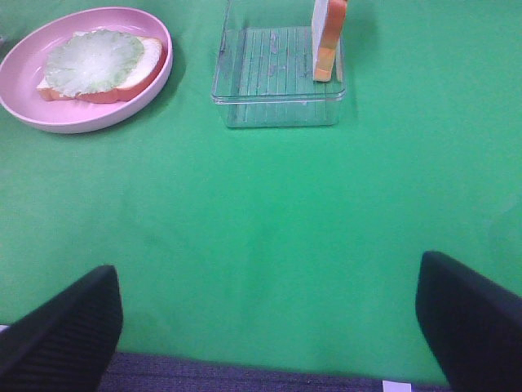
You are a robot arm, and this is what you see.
Query: Pretend the robot grabs the bread at pixel (329,16) and brings it to the plate at pixel (73,116). Does the gripper carry it left or right in the frame?
A) left
B) right
Result: A
Query: Would moving the gripper ahead by 10cm carry its fingertips past the bread at pixel (329,16)?
A) No
B) Yes
Result: A
Query: For the gripper to back away from the bread at pixel (329,16), is the correct image-space direction up or down?
A) down
B) up
Result: A
